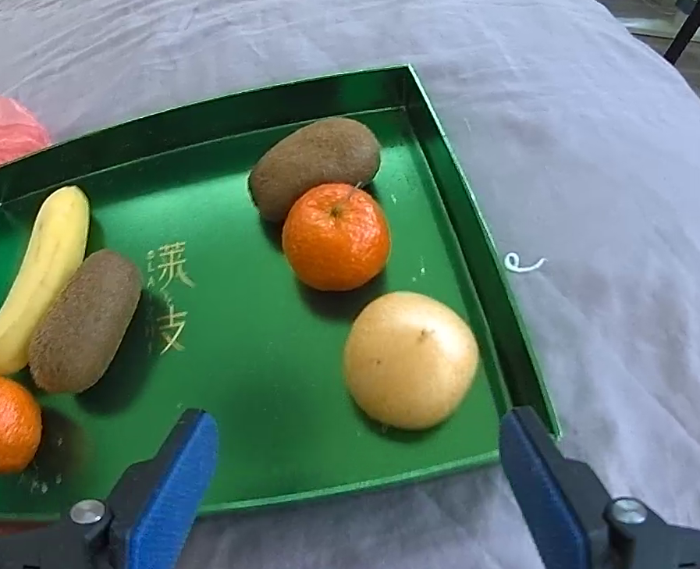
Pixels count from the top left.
Between pixel [311, 298] and pixel [179, 517], the lens is nearest to pixel [179, 517].
Out of pixel [176, 512] and pixel [10, 489], closest to the camera is pixel [176, 512].
Judging by eye, pixel [253, 193] is 23 centimeters from the camera.
From where the picture was taken, pixel [589, 262] is about 22 centimeters away.
The camera's distance to pixel [314, 65] comes out to 30 centimeters.
The distance from pixel [314, 65] to pixel [311, 298] is 17 centimeters.
Pixel [589, 262] and pixel [10, 489] are 31 centimeters apart.
